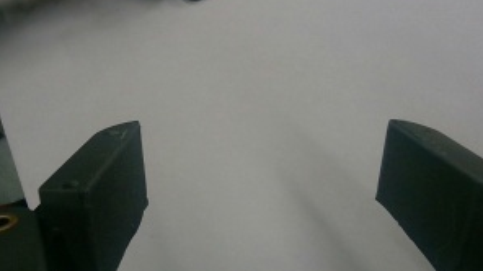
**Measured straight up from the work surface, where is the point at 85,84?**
0.0 centimeters.

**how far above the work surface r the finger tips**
6.0 centimeters.

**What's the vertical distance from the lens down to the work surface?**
15.9 centimeters.

